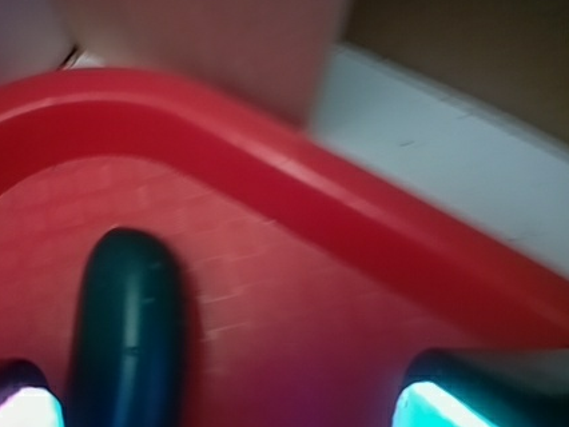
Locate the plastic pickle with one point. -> (128, 372)
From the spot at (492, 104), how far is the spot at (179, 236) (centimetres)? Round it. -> The distance is about 10 centimetres.
